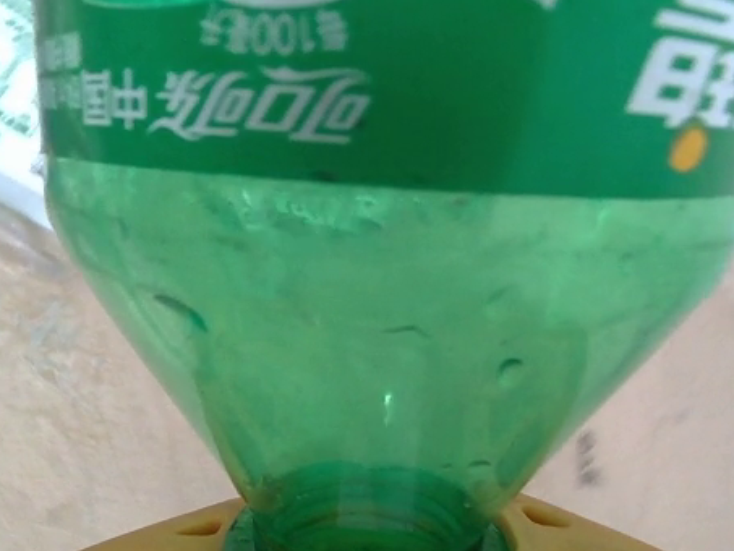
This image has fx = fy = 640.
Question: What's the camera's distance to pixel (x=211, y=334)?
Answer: 6.1 centimeters.

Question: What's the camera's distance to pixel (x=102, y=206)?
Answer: 6.1 centimeters.

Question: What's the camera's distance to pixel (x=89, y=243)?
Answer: 6.5 centimeters.

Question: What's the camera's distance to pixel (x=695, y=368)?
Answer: 40.5 centimeters.

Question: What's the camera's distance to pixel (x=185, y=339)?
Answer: 6.3 centimeters.

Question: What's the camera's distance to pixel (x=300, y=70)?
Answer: 5.0 centimeters.

